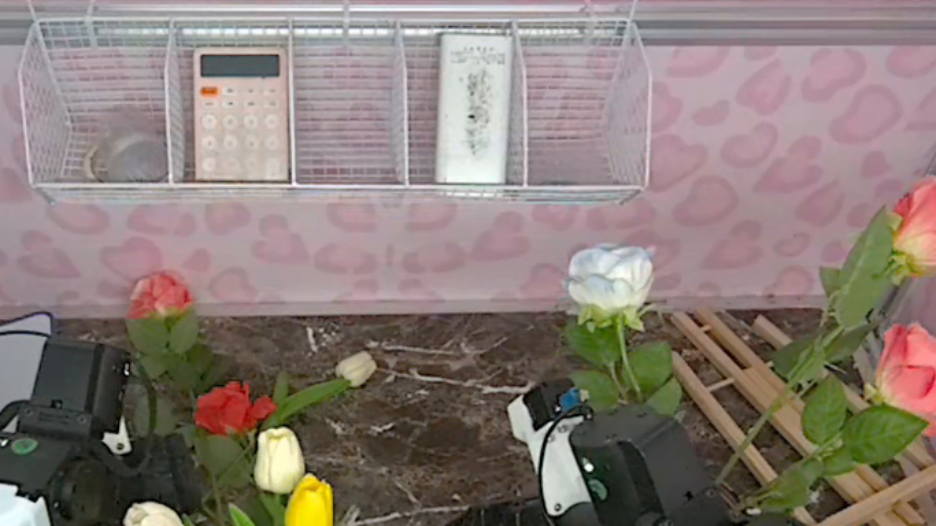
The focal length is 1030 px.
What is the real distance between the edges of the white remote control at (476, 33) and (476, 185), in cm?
13.5
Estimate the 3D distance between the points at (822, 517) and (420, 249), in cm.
51.9
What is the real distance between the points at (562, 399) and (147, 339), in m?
0.62
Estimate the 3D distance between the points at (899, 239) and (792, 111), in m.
0.42
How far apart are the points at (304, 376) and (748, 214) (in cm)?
54.1
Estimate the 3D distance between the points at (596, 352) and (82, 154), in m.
0.53
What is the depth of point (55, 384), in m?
0.68
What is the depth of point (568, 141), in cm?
103.7
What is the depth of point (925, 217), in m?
0.70
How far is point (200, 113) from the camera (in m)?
0.96
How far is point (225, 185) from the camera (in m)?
0.96
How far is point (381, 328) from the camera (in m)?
1.22
